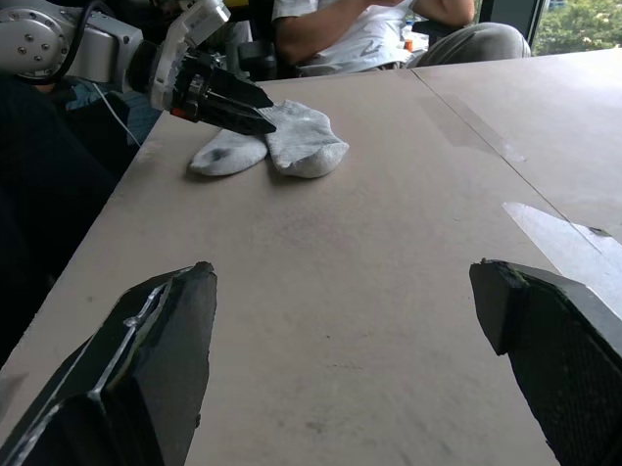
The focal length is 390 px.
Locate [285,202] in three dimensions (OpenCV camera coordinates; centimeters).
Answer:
(-2.3, -2.7, 33.7)

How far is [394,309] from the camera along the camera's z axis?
9.07 inches

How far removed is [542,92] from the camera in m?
0.468

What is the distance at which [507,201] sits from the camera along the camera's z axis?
305 mm

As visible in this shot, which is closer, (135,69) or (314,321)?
(314,321)

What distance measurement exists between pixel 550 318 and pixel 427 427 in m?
0.124

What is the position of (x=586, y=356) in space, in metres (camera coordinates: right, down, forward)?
(0.046, 0.021, 0.065)

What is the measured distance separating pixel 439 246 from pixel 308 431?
0.153 meters

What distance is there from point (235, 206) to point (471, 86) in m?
0.368

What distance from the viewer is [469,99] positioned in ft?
1.564

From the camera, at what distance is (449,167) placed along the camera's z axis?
355 mm

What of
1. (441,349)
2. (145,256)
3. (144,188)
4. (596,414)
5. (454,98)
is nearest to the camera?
(596,414)

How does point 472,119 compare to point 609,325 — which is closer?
point 609,325

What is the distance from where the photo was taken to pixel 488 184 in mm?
326

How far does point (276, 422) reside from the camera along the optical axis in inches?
7.27

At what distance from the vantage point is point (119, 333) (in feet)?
0.217

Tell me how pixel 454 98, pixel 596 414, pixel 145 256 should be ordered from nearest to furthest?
pixel 596 414, pixel 145 256, pixel 454 98

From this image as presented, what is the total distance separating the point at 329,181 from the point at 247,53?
552mm

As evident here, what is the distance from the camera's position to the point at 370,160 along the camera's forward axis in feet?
1.246

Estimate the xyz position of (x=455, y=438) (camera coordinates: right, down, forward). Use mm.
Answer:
(64, 90, 169)

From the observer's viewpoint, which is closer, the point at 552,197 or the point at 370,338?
the point at 370,338

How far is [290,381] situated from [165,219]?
197 millimetres

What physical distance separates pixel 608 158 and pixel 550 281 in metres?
0.347
